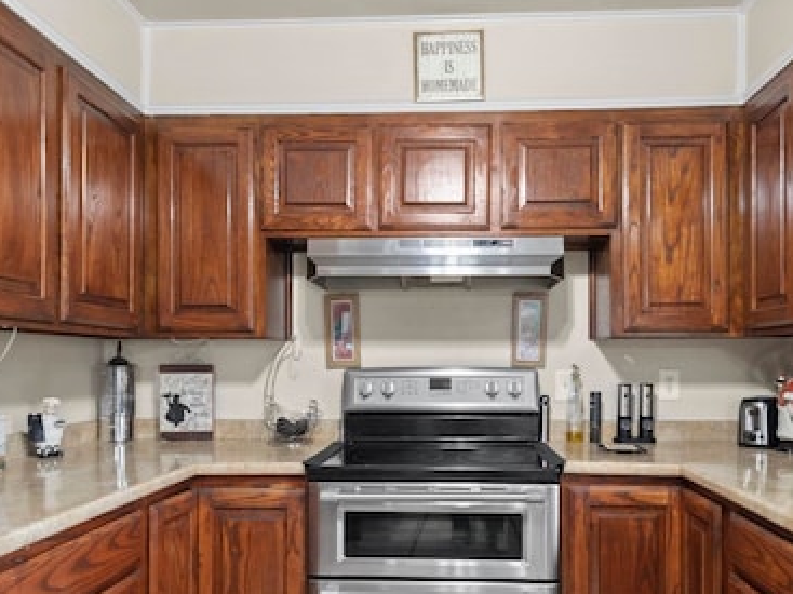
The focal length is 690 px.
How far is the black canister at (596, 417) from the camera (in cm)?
262.7
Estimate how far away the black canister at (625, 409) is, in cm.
258.6
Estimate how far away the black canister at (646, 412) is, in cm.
263.3
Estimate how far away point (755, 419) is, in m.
2.471
